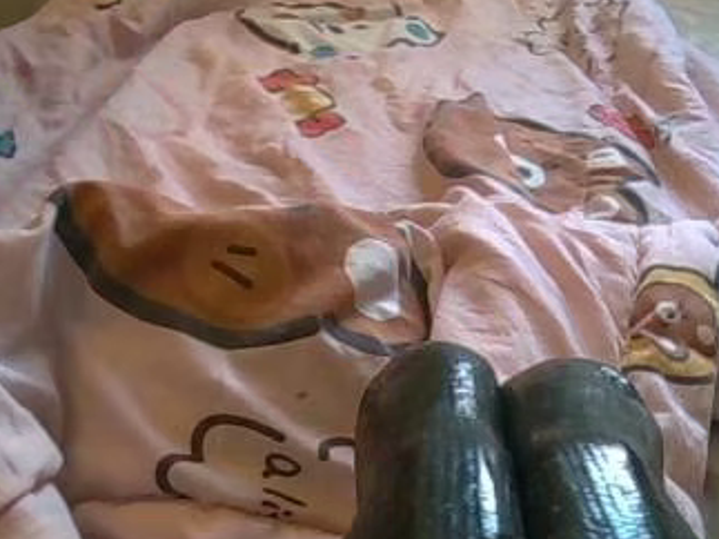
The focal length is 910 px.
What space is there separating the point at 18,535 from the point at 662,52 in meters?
0.76

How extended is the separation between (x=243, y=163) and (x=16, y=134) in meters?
0.16

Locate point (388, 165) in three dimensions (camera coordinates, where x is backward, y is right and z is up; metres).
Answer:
(-0.668, 0.022, 0.074)

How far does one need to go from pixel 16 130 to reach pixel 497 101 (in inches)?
15.13

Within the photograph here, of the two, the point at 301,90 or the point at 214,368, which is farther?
the point at 301,90

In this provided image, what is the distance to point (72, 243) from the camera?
14.58 inches

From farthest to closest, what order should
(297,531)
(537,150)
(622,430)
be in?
(537,150) > (297,531) > (622,430)

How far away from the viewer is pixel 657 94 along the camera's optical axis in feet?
2.64

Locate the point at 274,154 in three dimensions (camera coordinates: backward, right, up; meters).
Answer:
(-0.654, -0.059, 0.080)

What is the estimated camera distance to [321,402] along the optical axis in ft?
1.20

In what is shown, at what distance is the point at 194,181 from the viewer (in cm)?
61.9

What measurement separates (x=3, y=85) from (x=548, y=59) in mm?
504

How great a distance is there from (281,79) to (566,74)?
27.5cm

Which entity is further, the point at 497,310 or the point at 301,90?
the point at 301,90

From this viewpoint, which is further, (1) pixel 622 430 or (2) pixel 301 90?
(2) pixel 301 90

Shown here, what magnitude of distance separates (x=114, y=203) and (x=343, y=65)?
0.49 m

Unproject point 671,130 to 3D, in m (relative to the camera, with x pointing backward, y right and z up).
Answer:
(-0.741, 0.260, 0.115)

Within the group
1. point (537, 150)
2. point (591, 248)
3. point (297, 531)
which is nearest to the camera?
point (297, 531)

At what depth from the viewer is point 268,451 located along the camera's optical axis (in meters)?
0.35

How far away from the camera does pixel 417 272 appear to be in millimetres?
426

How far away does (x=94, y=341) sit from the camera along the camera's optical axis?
0.36 meters

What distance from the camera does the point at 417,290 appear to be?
42.0 cm

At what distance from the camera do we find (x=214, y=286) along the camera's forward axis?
0.38m
